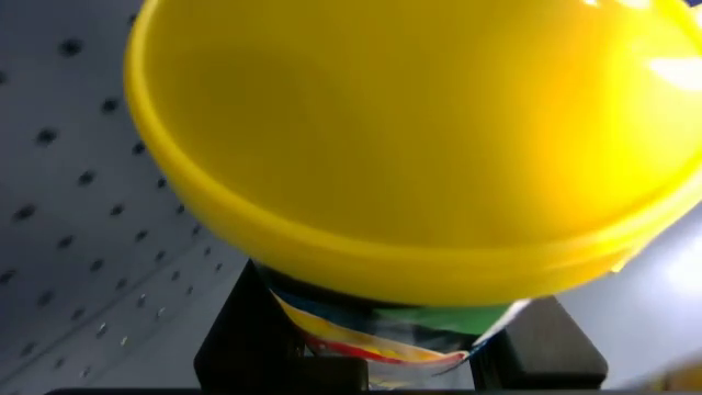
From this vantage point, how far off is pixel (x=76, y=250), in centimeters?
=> 19.2
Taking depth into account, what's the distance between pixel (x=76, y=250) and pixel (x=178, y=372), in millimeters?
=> 104
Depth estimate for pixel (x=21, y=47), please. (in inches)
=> 5.4
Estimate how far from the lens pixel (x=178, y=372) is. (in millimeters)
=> 237
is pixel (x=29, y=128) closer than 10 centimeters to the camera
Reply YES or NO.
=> NO
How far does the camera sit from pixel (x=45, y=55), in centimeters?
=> 14.3
